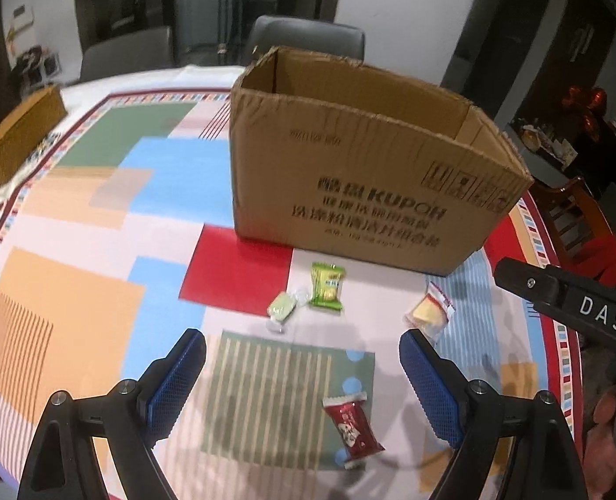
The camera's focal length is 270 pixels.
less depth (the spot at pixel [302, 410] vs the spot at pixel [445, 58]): spot at pixel [302, 410]
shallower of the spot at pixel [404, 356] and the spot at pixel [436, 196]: spot at pixel [404, 356]
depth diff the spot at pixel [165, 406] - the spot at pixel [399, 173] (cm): -11
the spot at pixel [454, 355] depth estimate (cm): 23
